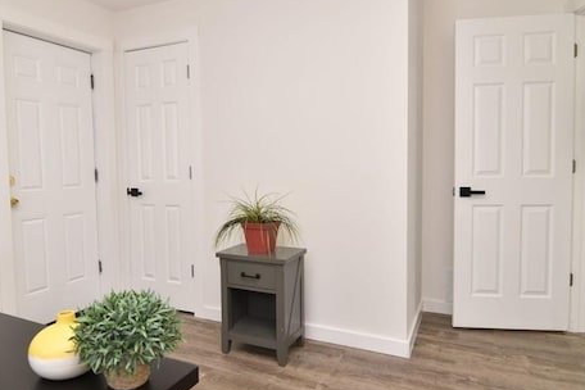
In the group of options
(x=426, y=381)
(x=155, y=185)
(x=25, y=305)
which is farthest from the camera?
(x=155, y=185)

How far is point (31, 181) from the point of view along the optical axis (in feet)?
8.78

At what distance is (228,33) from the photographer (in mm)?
2813

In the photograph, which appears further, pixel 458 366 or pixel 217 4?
pixel 217 4

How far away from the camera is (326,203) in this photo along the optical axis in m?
2.65

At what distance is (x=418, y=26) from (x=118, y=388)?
286 centimetres

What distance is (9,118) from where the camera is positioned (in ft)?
8.23

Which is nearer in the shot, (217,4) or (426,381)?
(426,381)

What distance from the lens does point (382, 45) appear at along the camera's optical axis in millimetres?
2435

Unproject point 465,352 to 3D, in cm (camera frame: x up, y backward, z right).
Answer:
(-93, -257, 101)

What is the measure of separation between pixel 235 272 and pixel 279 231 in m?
0.44

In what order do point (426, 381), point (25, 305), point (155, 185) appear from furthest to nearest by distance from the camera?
point (155, 185) > point (25, 305) > point (426, 381)

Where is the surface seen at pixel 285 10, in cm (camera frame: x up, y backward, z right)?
(119, -265, -5)

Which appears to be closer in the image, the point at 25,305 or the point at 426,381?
the point at 426,381

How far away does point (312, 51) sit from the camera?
2601mm

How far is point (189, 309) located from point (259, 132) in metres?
1.47

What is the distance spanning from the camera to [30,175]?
105 inches

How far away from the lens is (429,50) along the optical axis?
3.14 metres

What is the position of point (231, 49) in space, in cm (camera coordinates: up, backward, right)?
(101, -281, -43)

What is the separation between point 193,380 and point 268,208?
1.88 m

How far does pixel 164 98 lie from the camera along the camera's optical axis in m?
3.08

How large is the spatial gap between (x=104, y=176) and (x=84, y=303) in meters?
0.99

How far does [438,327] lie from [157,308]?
255 centimetres
